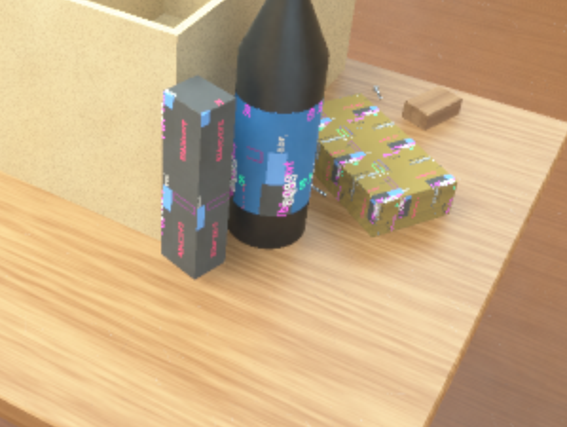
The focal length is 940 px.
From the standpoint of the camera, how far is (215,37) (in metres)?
0.79

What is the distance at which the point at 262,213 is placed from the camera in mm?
849

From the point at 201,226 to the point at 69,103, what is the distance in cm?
16.7

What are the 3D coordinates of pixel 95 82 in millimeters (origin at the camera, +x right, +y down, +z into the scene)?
(-161, -113, 797)

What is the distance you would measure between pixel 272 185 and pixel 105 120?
15.8cm

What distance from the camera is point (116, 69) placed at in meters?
0.78

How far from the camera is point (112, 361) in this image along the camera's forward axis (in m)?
0.75

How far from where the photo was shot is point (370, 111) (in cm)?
99.4

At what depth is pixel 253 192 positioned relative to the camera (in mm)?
837

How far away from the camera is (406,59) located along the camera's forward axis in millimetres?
2396

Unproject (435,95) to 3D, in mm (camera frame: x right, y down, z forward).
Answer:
(165, -129, 1065)

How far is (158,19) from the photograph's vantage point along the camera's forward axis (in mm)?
1192

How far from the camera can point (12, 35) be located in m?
0.81

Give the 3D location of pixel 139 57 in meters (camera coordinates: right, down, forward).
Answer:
(-0.117, -0.127, 0.758)
